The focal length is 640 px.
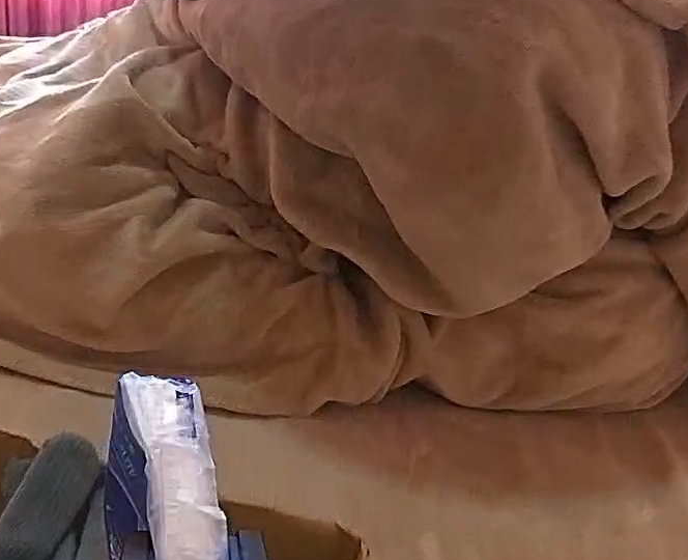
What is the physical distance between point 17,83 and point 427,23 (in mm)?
381

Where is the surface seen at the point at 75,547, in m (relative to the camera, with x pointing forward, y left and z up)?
(0.237, 0.112, -0.113)

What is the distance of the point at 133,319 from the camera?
0.405 metres

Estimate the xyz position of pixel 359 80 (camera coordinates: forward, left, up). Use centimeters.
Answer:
(30.5, -1.1, 9.8)

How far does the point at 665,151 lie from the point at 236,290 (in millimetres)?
286

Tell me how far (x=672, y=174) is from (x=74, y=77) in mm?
517

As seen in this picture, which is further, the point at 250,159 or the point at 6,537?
the point at 250,159

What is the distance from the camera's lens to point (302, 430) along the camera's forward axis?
409 mm

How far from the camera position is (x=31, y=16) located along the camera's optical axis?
2501mm

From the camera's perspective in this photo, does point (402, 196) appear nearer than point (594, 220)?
Yes

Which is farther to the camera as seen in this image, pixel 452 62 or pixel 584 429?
pixel 584 429

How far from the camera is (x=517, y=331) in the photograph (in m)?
0.445

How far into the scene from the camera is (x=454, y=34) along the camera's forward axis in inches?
11.03

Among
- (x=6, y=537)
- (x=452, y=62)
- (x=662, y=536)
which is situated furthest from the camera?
(x=662, y=536)

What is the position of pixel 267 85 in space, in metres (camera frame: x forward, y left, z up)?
(0.344, 0.038, 0.109)

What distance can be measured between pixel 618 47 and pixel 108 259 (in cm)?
32.7

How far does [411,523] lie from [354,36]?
0.851ft

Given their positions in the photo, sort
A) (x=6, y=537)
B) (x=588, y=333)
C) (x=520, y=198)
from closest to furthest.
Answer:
1. (x=6, y=537)
2. (x=520, y=198)
3. (x=588, y=333)

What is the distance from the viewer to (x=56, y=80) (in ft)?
1.790

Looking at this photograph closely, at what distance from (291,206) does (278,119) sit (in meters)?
0.055

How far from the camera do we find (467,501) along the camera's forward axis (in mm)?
371

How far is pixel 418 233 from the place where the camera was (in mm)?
366

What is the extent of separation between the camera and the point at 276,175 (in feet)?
1.299
